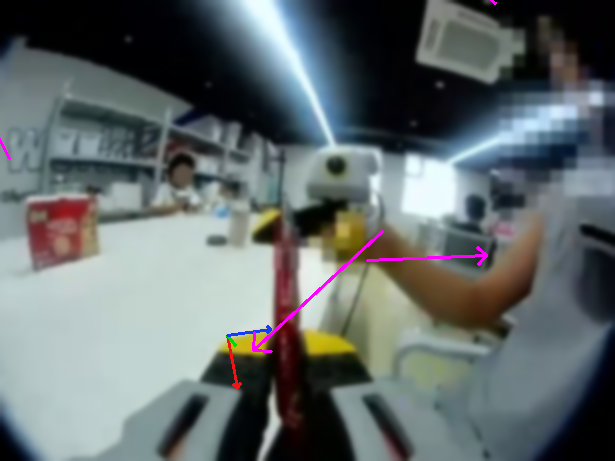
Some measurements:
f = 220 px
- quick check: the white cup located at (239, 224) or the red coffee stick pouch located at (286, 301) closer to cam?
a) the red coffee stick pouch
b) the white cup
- a) the red coffee stick pouch
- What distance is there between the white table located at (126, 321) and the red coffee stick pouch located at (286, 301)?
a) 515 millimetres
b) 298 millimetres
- b) 298 millimetres
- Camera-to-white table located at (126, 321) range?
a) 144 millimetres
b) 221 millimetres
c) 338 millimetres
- b) 221 millimetres
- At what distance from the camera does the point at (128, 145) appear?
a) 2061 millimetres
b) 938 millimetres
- a) 2061 millimetres
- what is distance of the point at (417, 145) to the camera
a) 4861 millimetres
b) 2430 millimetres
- a) 4861 millimetres
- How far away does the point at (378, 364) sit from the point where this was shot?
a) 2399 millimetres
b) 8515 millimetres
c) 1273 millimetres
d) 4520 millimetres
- c) 1273 millimetres
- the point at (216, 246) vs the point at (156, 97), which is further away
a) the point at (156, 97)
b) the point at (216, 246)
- a) the point at (156, 97)
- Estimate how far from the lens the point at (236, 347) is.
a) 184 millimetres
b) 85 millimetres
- b) 85 millimetres
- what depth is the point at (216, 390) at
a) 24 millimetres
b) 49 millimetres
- b) 49 millimetres
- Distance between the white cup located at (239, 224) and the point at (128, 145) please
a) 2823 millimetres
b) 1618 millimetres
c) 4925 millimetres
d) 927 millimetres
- a) 2823 millimetres
